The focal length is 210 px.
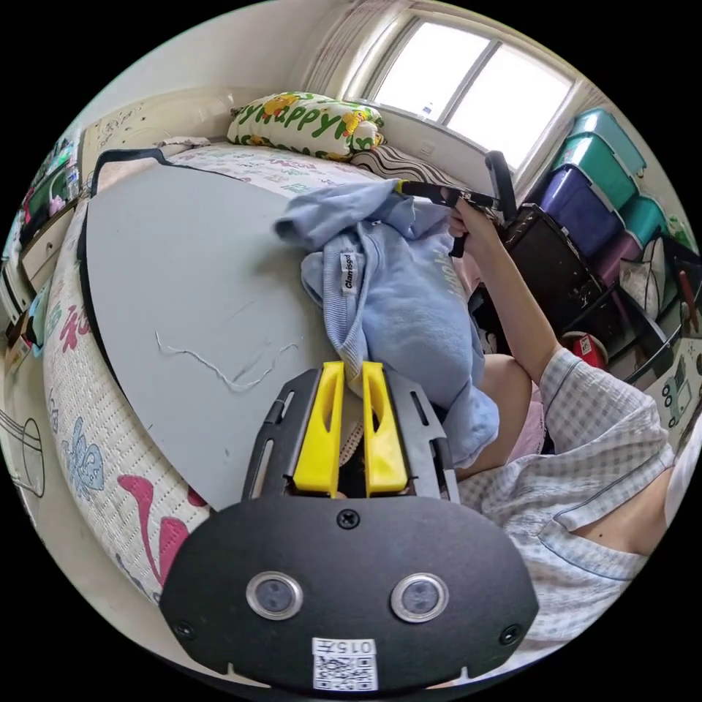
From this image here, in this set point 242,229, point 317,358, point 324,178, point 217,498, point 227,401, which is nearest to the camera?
point 217,498

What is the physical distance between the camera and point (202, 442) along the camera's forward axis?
0.14 metres

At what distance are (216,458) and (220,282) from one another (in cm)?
20.8

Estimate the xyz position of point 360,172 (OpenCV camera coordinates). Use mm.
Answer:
(44, -1199, 1007)

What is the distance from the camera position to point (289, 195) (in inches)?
16.47

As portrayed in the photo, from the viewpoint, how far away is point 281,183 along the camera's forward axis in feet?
1.65

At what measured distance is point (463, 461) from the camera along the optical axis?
18.9cm

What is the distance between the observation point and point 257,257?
0.27 meters

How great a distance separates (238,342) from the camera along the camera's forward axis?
195mm

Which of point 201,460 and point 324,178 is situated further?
point 324,178

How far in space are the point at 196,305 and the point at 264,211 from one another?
28.4 centimetres

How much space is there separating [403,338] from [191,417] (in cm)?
21.6

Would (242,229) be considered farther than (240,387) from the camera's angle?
Yes

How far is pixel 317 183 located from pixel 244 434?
0.83 metres

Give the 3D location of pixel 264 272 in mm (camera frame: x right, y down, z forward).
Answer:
(-124, -118, 256)

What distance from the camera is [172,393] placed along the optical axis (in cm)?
14.5

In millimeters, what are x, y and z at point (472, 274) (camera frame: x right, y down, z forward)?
(355, -248, 526)

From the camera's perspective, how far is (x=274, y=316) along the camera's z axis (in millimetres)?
225

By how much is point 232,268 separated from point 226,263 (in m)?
0.02

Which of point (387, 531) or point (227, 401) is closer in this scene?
point (387, 531)

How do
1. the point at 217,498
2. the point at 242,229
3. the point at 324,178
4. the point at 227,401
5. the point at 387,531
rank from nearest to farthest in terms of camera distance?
the point at 387,531
the point at 217,498
the point at 227,401
the point at 242,229
the point at 324,178

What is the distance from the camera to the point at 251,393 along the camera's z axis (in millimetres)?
174
